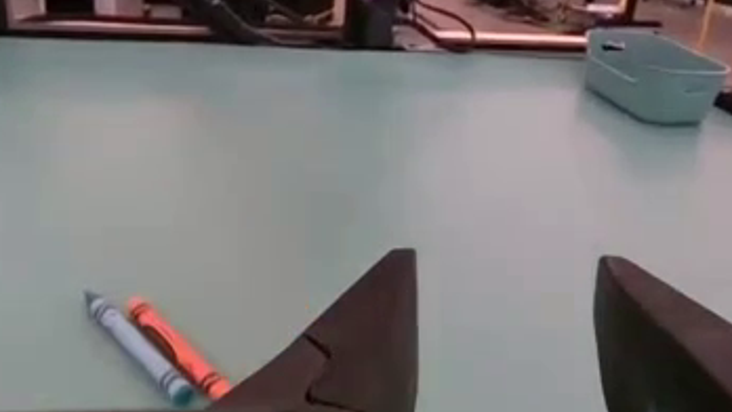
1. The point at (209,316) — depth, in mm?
Approximately 342 millimetres.
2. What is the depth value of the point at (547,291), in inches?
It's about 15 inches away.
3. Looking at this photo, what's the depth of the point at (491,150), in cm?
I'd estimate 56 centimetres.
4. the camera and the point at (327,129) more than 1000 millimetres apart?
No
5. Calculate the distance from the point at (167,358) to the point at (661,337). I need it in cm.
It comes to 27 centimetres.
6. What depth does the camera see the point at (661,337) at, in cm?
Roughly 8 centimetres.
